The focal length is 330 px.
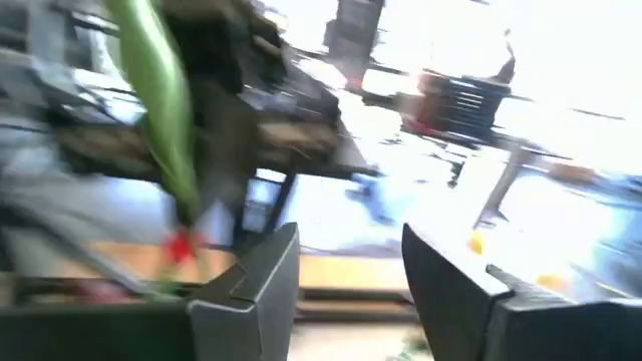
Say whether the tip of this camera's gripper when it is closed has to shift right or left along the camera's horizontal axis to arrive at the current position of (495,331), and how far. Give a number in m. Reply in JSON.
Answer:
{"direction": "right", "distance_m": 0.020}

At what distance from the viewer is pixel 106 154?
192mm

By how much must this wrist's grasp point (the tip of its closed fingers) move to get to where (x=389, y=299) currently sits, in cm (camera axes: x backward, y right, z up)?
(-59.7, 12.6, -24.0)

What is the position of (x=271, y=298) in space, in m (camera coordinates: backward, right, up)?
(-0.065, -0.011, -0.024)

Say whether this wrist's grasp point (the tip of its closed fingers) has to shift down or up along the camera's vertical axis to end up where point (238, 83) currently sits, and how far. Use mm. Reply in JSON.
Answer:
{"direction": "up", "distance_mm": 78}

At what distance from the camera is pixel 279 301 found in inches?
2.85

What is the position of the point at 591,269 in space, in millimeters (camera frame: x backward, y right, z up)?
(-2459, 2018, -677)

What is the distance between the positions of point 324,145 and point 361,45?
0.809m

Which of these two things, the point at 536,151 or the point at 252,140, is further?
the point at 536,151

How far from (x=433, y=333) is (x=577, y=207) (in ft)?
11.561

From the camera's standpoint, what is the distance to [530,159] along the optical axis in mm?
2677

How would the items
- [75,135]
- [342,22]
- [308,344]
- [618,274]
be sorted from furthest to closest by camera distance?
1. [618,274]
2. [342,22]
3. [308,344]
4. [75,135]

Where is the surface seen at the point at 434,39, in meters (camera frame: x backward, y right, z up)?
(-2.510, 0.836, 1.094)

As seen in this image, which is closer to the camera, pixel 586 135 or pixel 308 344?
pixel 308 344

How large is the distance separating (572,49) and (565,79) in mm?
225

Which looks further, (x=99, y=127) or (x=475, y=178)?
(x=475, y=178)

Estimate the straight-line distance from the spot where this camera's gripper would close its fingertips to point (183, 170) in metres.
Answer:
0.111

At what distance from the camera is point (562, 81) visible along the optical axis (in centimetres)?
259.9

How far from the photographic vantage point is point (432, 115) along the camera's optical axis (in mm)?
2313

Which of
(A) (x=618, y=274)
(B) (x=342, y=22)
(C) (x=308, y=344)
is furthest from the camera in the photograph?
(A) (x=618, y=274)

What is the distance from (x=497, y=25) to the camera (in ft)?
8.130

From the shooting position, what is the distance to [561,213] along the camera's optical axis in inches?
111.54

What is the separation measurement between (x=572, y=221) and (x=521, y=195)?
549 millimetres

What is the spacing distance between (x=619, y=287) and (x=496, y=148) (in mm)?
1304

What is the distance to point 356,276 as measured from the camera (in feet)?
2.479

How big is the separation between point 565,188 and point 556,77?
3.091 feet

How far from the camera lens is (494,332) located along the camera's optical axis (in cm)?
5.9
